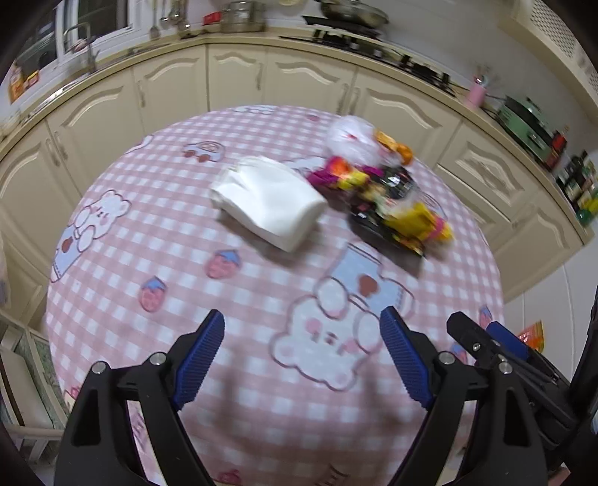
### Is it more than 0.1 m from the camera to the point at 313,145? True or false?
True.

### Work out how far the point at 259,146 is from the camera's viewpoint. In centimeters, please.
About 27.9 cm.

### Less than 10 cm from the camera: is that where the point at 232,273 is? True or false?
False.

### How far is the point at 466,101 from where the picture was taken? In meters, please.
The camera is 0.642 m from the point at 466,101.

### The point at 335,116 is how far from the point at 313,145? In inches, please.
Best guess: 5.1 in.

